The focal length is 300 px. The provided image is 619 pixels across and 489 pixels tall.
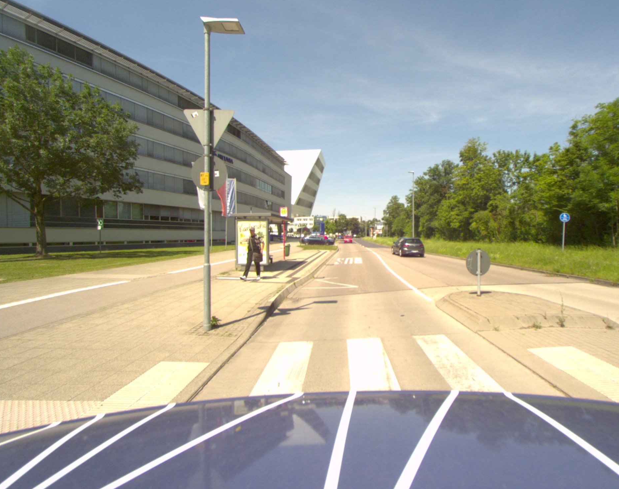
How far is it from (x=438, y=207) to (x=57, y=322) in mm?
64538

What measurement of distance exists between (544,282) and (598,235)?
17.4 m

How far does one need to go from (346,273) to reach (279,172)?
53887mm

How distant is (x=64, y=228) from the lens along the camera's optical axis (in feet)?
94.3

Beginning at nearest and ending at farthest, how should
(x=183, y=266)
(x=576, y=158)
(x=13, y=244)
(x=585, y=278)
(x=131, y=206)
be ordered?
(x=585, y=278) → (x=183, y=266) → (x=576, y=158) → (x=13, y=244) → (x=131, y=206)

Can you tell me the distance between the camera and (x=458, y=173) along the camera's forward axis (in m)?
51.4

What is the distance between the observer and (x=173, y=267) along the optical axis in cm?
1548

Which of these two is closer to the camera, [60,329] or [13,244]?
[60,329]

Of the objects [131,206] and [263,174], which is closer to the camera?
[131,206]

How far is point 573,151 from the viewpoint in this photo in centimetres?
1993

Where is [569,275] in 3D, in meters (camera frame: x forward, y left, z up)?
(10.60, -10.38, -1.23)

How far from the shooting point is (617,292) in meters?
8.03

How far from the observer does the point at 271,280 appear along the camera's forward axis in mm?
11233

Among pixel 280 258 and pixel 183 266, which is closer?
pixel 183 266

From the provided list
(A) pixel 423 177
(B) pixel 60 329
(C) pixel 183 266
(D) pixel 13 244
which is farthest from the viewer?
(A) pixel 423 177

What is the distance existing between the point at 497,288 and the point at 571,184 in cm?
1839

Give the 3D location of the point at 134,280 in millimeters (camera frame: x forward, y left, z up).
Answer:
(11399, 5848, -1222)

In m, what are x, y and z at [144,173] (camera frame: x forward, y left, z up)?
(33.33, 16.22, 7.24)

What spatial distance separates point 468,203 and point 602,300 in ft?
128

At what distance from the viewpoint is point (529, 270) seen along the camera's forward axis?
42.4 feet

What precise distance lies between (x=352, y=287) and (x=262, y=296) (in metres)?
3.29

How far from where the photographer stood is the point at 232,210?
107ft

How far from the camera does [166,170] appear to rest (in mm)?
35383
